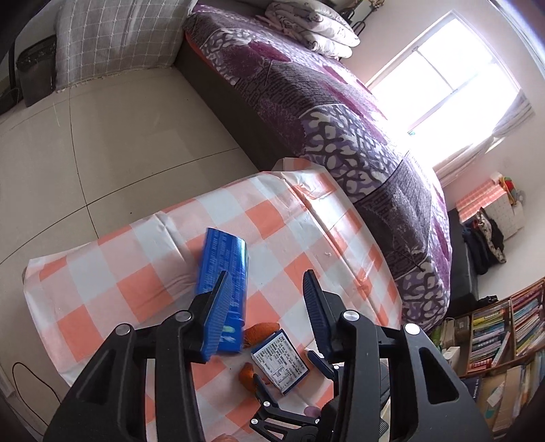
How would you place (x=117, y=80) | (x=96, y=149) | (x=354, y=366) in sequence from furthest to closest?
(x=117, y=80), (x=96, y=149), (x=354, y=366)

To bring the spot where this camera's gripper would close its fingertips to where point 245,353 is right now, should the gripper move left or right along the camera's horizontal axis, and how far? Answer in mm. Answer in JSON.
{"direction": "left", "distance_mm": 32}

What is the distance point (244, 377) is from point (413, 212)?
24.59 inches

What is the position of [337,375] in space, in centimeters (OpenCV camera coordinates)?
(9.0, 19.6, 21.2)

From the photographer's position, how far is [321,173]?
0.512 metres

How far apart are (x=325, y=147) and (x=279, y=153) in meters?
0.164

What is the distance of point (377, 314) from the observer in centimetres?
39.3

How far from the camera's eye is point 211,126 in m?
0.758

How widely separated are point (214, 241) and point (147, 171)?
48.4 centimetres

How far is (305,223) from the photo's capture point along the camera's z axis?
1.277ft

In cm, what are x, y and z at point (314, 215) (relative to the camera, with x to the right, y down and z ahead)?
(9.0, -2.0, 40.9)

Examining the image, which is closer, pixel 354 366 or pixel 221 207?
pixel 354 366

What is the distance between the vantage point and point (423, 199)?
668 mm

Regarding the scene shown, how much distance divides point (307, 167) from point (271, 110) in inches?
8.48

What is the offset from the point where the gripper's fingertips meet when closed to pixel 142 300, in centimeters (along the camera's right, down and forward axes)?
(-15.3, 5.7, 8.1)

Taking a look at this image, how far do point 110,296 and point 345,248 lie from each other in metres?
0.420

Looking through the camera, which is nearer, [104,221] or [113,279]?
[113,279]

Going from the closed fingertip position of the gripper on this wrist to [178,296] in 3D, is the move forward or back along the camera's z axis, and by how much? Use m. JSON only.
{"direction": "forward", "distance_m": 0.107}

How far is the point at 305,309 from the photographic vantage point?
0.322 meters

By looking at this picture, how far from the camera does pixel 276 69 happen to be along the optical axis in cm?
53.4

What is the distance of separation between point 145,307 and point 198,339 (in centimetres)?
20.0

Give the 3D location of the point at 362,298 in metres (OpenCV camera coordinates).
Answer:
(0.197, 0.153, 0.388)

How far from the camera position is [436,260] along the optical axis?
52.9 centimetres

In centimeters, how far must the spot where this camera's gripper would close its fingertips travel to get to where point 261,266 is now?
18.8

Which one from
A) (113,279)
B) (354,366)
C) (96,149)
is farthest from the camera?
(96,149)

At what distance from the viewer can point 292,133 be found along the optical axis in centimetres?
57.1

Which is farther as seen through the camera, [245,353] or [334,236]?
[334,236]
